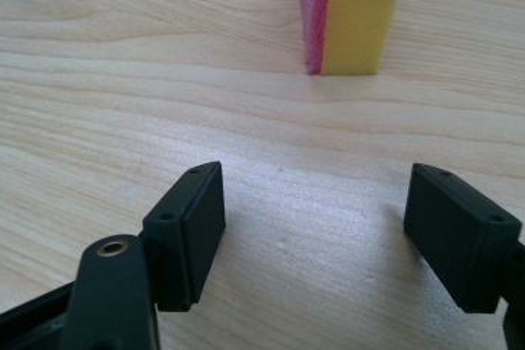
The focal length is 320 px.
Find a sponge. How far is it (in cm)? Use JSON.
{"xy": [344, 24], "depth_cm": 11.9}
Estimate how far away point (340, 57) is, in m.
0.13
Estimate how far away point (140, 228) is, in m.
0.11
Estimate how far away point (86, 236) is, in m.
0.11
